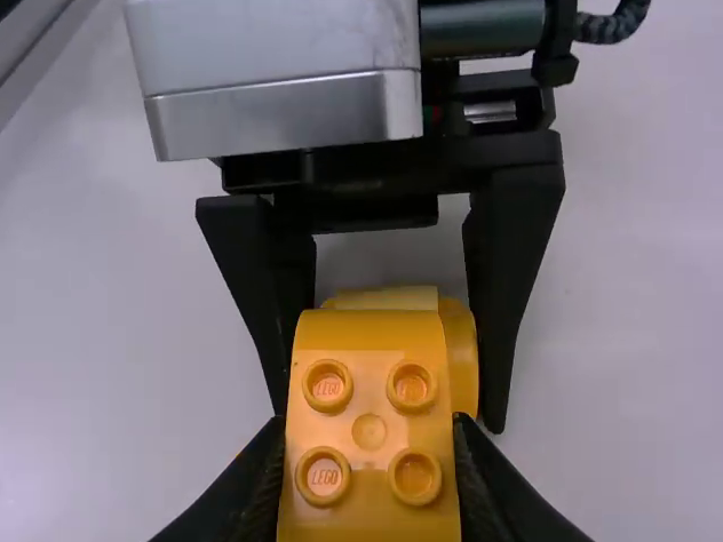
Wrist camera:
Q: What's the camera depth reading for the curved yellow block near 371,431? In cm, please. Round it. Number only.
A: 9
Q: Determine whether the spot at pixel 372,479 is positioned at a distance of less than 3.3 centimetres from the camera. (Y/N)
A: N
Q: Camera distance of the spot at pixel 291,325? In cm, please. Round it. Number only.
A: 13
